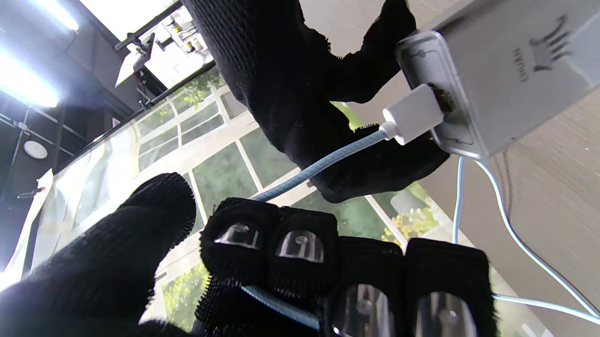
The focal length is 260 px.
camera-to-spot at pixel 160,160 distance (cm) = 90
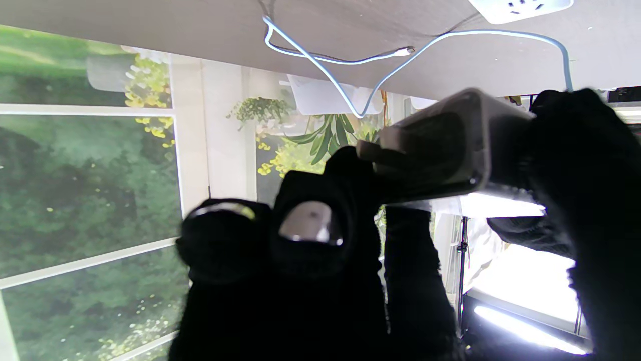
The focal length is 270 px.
camera-to-grey charger block at 441,145 distance (cm) = 7
